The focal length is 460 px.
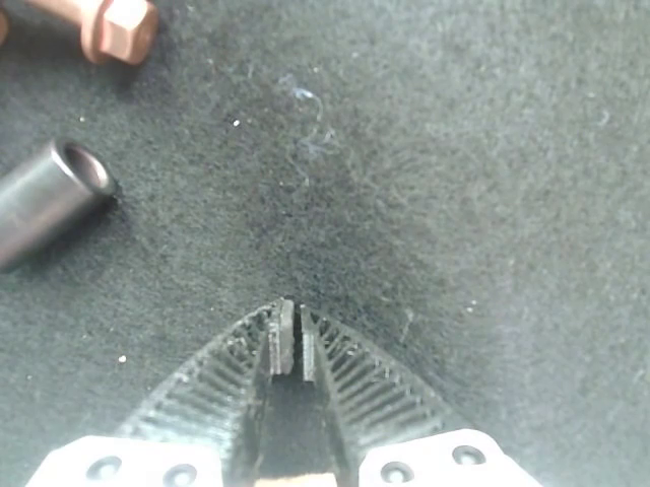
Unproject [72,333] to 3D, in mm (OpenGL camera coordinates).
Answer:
(-76, -30, -142)

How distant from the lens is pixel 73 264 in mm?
146

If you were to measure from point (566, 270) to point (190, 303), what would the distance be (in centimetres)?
11.1

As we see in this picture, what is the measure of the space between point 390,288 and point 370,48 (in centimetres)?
7.2

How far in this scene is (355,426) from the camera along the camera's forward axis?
85 mm

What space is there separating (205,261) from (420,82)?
8.3 cm

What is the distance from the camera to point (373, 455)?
0.246ft

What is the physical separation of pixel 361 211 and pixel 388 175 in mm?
14

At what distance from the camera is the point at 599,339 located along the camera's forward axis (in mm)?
135

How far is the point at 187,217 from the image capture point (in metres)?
0.141

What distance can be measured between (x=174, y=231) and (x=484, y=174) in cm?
9.4

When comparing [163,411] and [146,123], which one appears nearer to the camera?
[163,411]

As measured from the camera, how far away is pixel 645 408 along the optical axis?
134 millimetres

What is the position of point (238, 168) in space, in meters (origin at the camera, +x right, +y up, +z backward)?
(-0.025, 0.021, -0.142)

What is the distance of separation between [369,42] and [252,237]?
68 millimetres

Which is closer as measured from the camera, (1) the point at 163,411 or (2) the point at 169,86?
(1) the point at 163,411

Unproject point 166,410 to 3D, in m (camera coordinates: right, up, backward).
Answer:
(-0.029, -0.033, -0.087)

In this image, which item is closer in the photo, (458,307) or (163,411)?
(163,411)

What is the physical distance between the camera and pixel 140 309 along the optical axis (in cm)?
13.8

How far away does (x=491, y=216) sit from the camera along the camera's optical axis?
0.137 meters

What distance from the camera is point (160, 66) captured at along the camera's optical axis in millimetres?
141
